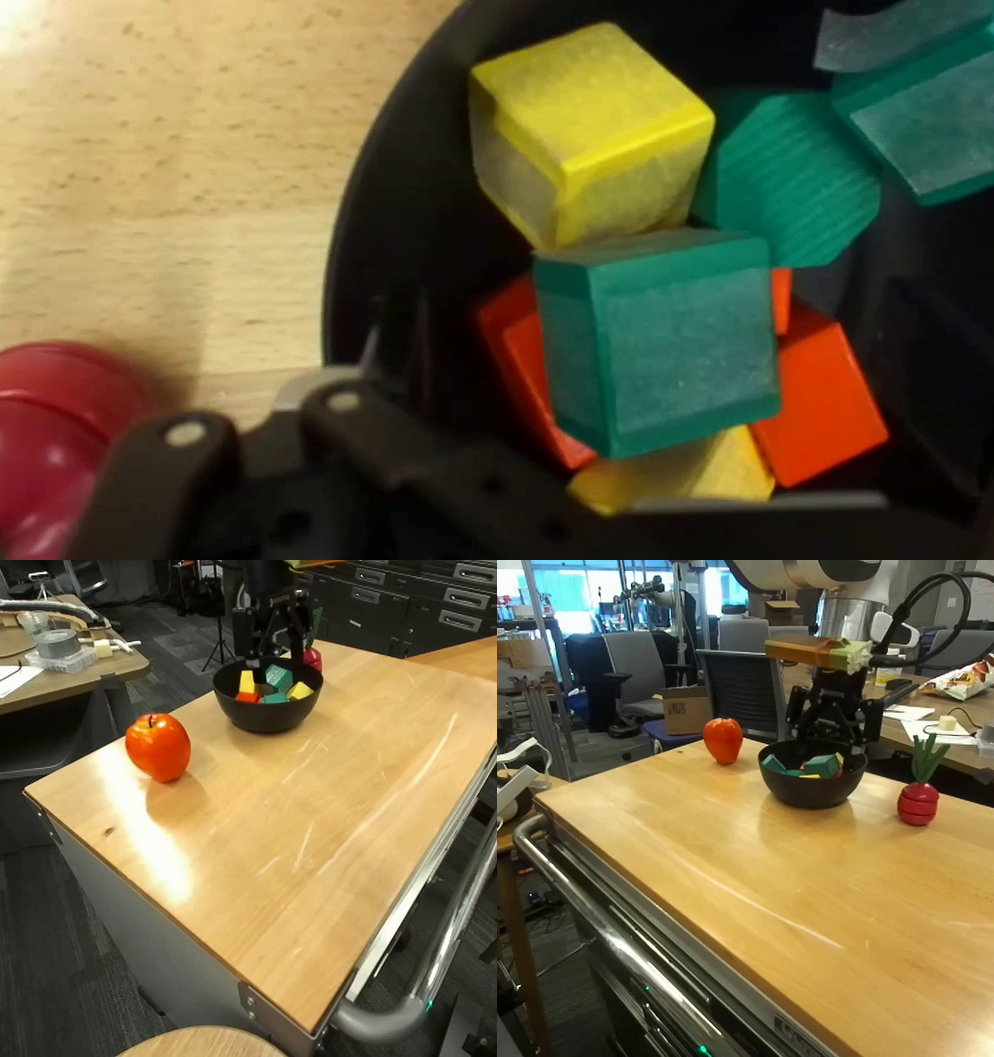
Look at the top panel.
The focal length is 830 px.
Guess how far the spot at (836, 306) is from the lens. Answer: 22.0 centimeters
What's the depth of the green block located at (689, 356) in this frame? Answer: 15.6 centimeters
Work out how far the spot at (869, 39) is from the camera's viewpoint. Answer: 15.7 centimeters
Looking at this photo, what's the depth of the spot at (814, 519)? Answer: 9.0 centimeters
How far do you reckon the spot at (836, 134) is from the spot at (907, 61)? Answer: 2.4 centimeters
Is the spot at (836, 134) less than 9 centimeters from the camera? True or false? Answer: False
